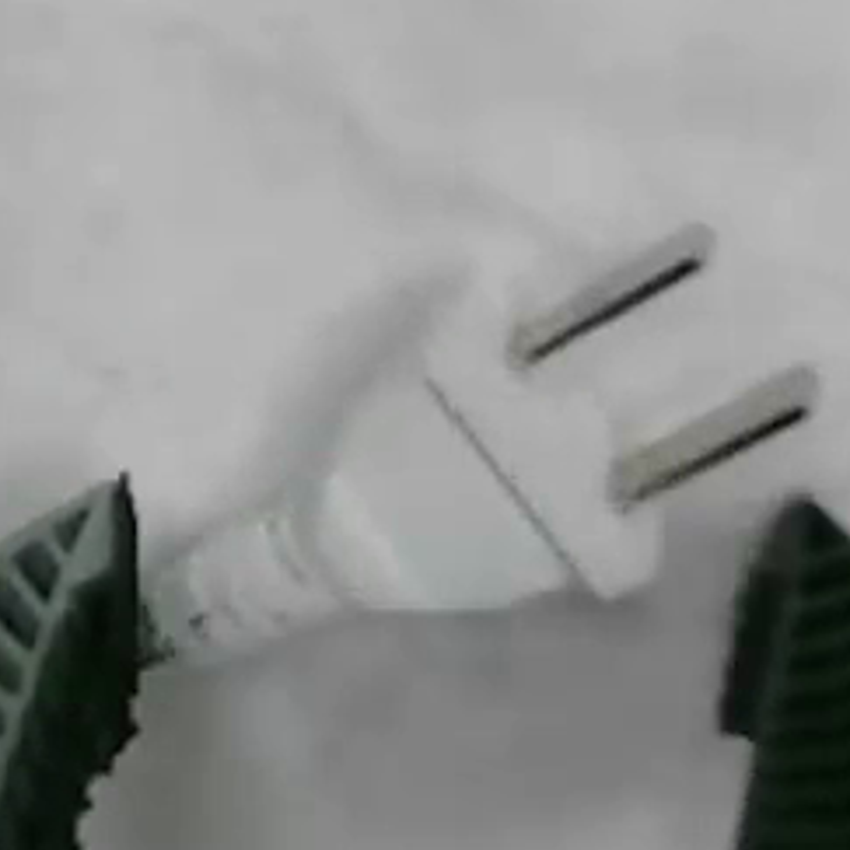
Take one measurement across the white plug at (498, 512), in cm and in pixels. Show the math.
Physical span ≈ 2.1 cm
Edge pixels: (379, 380), (564, 586)
Span in the image = √((564 − 379)² + (586 − 380)²) = 277 px
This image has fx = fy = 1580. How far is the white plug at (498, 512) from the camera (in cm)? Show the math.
Distance = focal length × physical span / span in the image = 1580 × 2.1 / 277 = 12.0 cm
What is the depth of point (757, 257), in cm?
12.0
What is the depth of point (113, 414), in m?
0.137
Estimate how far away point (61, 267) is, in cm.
13.4
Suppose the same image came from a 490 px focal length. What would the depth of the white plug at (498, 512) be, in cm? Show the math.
Distance = focal length × physical span / span in the image = 490 × 2.1 / 277 = 3.7 cm
